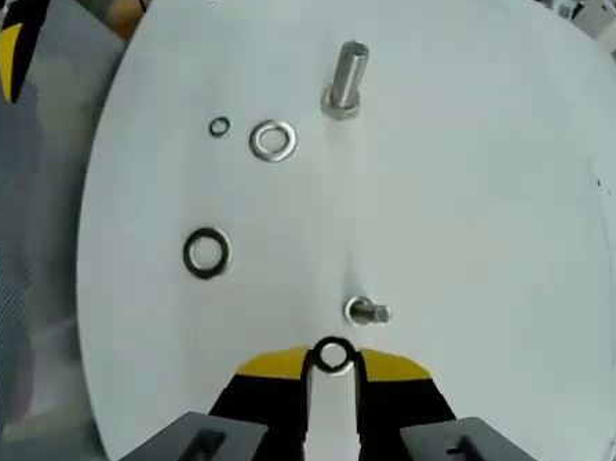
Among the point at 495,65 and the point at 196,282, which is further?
the point at 495,65

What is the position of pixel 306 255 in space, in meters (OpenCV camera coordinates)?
(-0.001, 0.017, 0.198)

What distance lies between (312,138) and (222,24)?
180 mm

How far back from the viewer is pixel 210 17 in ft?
0.82

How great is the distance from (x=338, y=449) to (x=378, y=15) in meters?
0.42

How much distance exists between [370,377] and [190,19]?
0.36 m

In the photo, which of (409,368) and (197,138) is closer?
(409,368)

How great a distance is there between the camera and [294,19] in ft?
0.83

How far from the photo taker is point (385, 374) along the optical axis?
0.09 m

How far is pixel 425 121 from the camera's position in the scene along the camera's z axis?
0.23m

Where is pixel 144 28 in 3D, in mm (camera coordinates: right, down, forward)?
(-199, -238, 245)

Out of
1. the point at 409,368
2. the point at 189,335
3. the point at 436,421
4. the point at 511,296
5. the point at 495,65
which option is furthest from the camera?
the point at 495,65

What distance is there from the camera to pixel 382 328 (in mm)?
190

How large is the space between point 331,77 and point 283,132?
0.07m

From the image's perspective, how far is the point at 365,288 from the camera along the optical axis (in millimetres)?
196

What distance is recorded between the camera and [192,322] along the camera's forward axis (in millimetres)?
183

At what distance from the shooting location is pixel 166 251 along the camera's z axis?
0.19 metres

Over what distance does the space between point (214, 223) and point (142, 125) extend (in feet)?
0.38

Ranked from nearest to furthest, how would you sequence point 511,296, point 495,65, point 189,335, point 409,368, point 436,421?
1. point 436,421
2. point 409,368
3. point 189,335
4. point 511,296
5. point 495,65

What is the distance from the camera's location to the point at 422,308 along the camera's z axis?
0.20 m

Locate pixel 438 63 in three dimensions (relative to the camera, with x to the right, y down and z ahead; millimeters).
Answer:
(138, -177, 252)

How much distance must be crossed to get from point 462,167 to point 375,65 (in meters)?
0.13

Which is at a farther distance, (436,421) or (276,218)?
(276,218)
